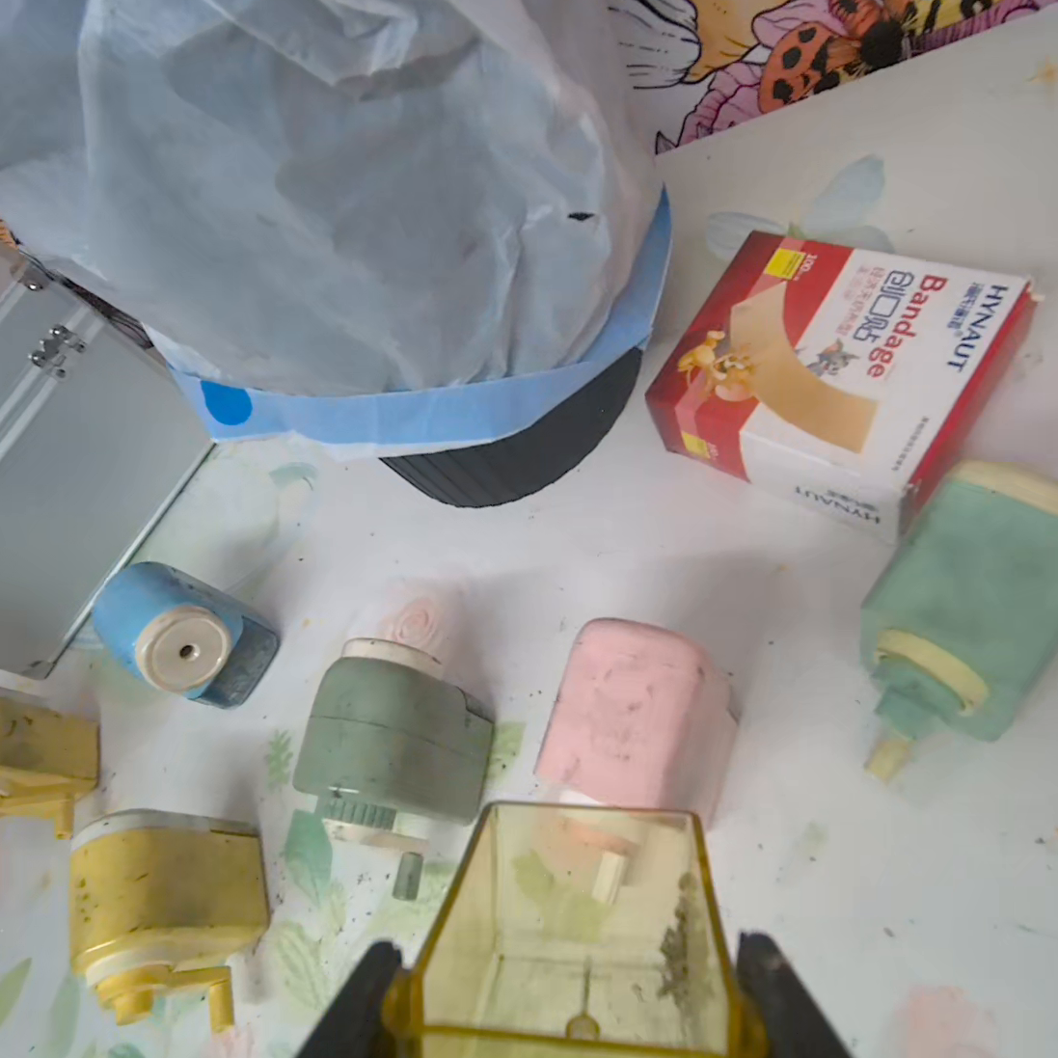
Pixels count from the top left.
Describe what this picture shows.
A gripper holds a see-through yellow container above a white patterned surface with several colourful crank pencil sharpeners, a boxed product and a container lined with a plastic bag.
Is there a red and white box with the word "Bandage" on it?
Yes, there is.
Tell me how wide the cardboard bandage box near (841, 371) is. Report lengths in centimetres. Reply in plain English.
About 13.2 cm across.
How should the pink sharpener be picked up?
Grip it gently by the sides of its body, avoiding the crank.
